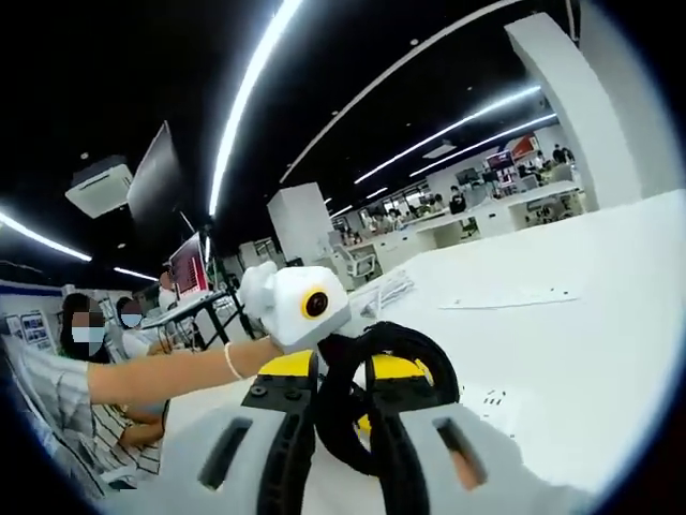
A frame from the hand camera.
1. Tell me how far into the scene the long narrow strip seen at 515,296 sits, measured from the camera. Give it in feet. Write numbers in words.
One foot
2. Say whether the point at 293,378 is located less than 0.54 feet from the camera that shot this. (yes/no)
Yes
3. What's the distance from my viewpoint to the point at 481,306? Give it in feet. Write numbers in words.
One foot
